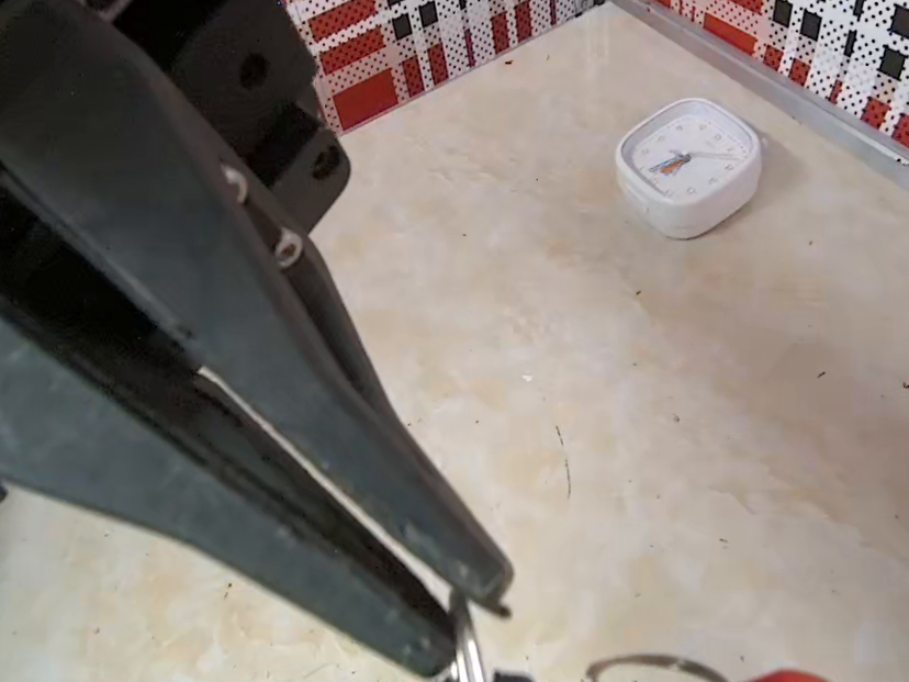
Width-wise, the white alarm clock comes in at 10.0 centimetres.
The white alarm clock appears at a camera distance of 55.1 centimetres.
